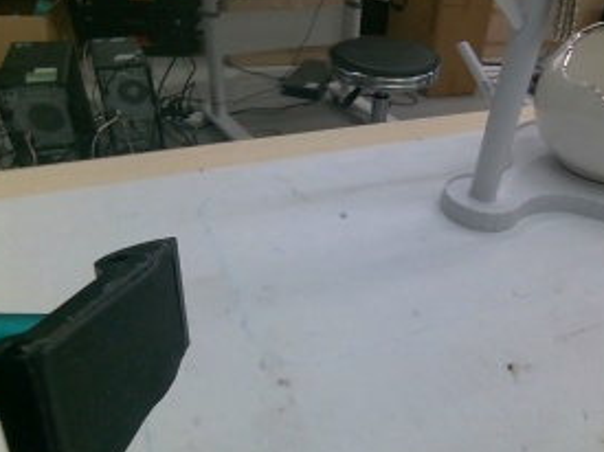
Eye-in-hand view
Tell me which of the thin white post at pixel (508, 102) and the spot at (302, 71) is more distant from the lens. Reply in plain English. It would be the spot at (302, 71).
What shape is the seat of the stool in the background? Round
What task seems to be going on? A gripper seems to be working at a table that has a grey branched stand and a shiny cup-like object on it.
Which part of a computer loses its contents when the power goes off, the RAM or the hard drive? The RAM
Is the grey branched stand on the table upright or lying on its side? Upright
What's the front-to-back distance from the spot at (216, 40) to the spot at (372, 3), relative to the camera? Roughly is fine. Reply in plain English. The spot at (372, 3) is farther by 67 centimeters.
